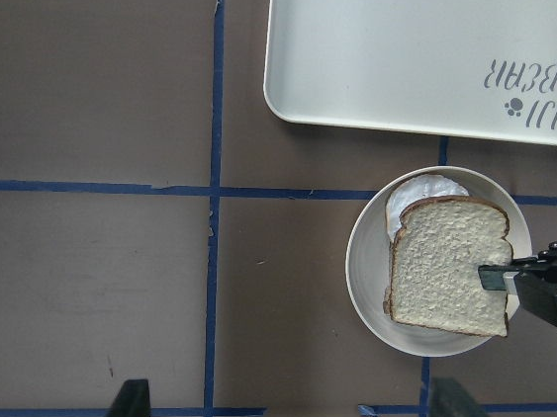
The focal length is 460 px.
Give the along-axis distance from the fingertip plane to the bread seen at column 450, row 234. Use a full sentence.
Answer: The fingertips would come level with the bread seen at column 450, row 234 after a forward move of 11.2 inches.
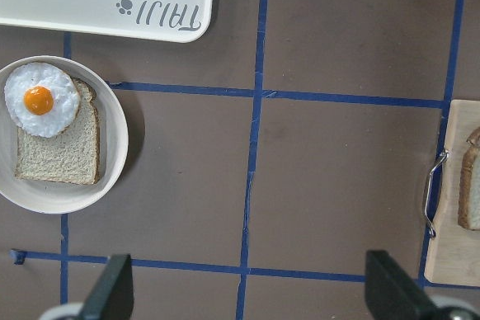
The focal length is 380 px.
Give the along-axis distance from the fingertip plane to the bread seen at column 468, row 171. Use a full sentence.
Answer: The fingertips would come level with the bread seen at column 468, row 171 after a forward move of 11.9 inches.
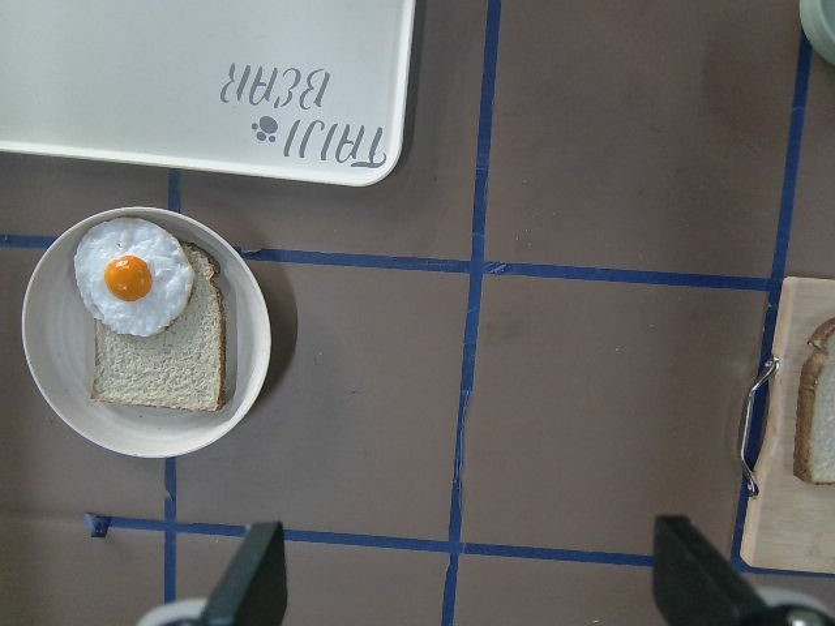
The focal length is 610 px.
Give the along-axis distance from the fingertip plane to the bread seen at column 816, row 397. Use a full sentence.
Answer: The fingertips would come level with the bread seen at column 816, row 397 after a forward move of 11.7 inches.
